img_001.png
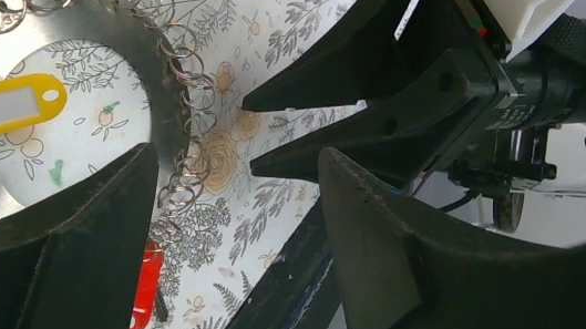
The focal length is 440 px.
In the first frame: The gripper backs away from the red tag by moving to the right.
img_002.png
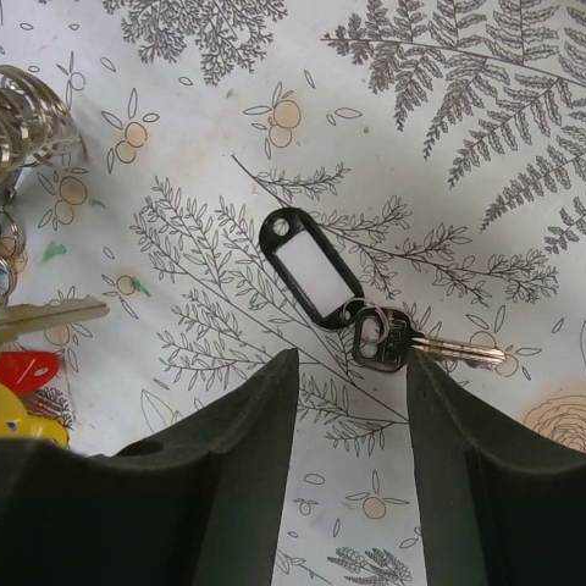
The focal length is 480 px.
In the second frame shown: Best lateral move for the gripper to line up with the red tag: left.
